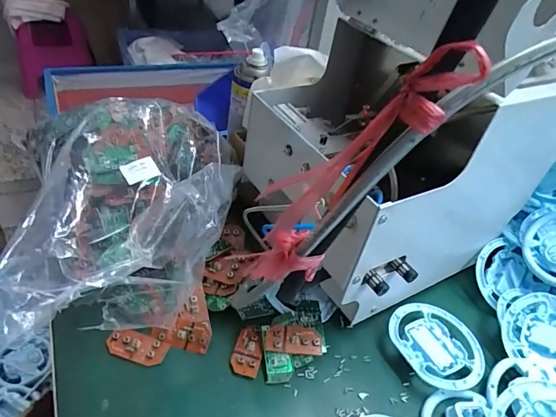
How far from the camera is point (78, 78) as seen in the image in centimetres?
150.5

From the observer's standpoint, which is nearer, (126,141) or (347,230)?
(347,230)

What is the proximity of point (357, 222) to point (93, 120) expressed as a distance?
0.352 metres

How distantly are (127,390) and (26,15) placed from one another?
182.6 cm

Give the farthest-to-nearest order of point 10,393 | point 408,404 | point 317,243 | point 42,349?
1. point 42,349
2. point 10,393
3. point 408,404
4. point 317,243

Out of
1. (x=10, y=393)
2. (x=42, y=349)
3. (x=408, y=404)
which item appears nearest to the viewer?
(x=408, y=404)

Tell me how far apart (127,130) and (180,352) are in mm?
278

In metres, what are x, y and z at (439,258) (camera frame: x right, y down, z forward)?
(0.197, 0.061, 0.503)

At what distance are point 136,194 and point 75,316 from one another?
0.140 m

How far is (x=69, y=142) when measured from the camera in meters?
0.490

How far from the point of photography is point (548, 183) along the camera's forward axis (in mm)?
535

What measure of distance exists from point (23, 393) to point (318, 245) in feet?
2.586

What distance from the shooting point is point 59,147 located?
0.504 m

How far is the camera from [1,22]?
1.858 m

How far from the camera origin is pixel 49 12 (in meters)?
1.599

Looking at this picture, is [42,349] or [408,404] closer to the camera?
[408,404]

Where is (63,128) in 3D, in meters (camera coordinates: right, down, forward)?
(-0.270, -0.101, 0.519)

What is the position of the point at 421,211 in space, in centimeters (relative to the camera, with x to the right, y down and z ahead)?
(13.1, 0.2, 37.7)

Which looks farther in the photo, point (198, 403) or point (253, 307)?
point (253, 307)

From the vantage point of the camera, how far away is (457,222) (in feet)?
1.511

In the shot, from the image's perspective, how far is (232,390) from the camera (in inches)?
15.86

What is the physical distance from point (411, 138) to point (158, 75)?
166.1 cm

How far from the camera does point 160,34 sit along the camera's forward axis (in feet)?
5.694
